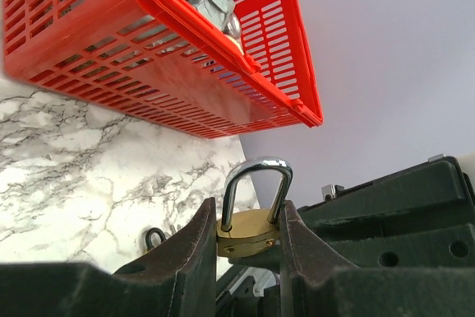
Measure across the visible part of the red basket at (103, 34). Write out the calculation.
Real span ≈ 47.4 cm
Opposite edges: (5, 51), (308, 51)
Span in pixels = 308 − 5 = 303 px
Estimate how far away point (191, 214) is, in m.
0.57
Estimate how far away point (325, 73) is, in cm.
75.1
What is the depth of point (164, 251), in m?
0.09
